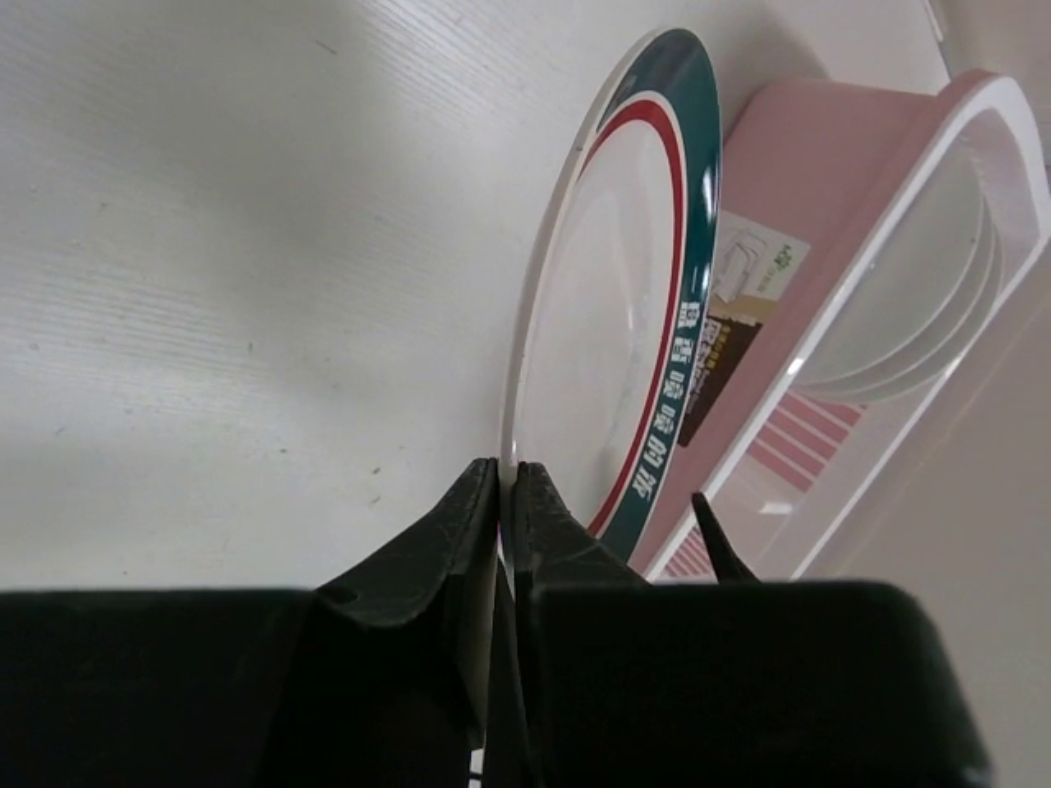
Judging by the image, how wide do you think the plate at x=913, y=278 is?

0.043 meters

